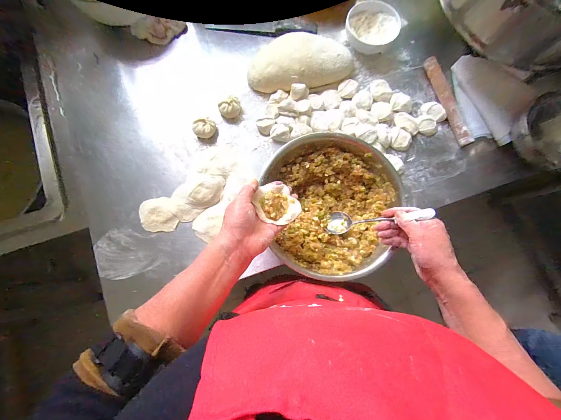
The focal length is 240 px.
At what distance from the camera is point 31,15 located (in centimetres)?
49.5

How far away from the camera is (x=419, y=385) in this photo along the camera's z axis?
4.77 inches

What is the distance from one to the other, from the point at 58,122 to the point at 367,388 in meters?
0.710

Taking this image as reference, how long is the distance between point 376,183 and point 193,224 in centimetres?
36.6

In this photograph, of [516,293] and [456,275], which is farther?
[516,293]

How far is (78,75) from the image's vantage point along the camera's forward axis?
54.4 cm

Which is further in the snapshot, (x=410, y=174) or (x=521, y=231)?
(x=521, y=231)

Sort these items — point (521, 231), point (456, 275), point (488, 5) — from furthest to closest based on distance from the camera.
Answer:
point (521, 231) → point (488, 5) → point (456, 275)

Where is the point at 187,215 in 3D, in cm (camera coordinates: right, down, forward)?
(-18.6, 1.1, 48.6)

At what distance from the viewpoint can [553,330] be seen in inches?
48.76

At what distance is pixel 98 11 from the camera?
0.511 m

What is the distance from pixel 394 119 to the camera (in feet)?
1.771

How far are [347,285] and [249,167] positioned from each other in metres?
0.322

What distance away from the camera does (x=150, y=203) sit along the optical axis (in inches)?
19.12

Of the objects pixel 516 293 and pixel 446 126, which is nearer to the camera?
pixel 446 126

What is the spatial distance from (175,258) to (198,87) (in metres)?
0.385

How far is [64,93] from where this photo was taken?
53.4 cm

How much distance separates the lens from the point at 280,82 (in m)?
0.518

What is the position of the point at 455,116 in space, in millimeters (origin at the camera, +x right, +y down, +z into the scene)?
(377, -201, 527)

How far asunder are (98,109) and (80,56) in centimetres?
13.3

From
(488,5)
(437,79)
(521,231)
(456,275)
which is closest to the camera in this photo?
(456,275)

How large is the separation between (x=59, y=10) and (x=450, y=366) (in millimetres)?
819

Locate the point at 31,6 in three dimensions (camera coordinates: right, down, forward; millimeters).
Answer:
(-497, -407, 487)
